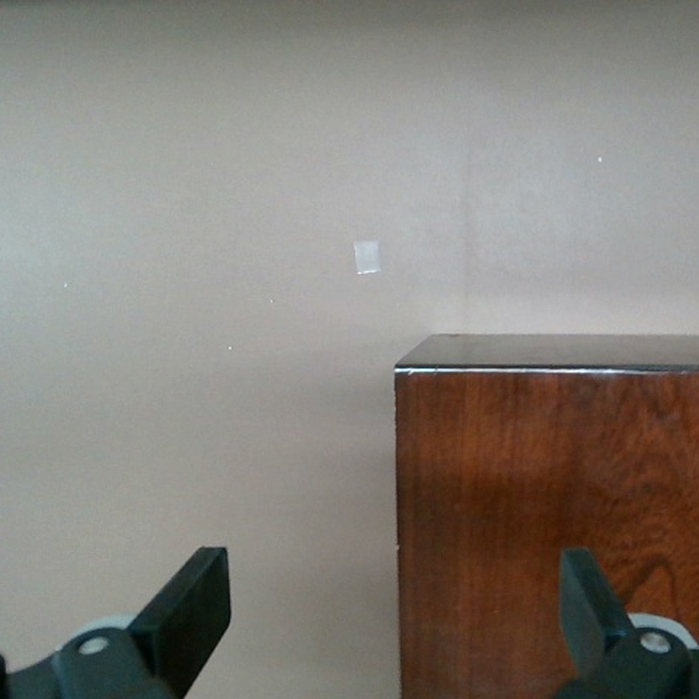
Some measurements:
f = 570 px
| sideways alignment to the block near 682,457 | Right 15.4 centimeters |
| sensor-to-block near 682,457 distance | 32.1 centimeters |
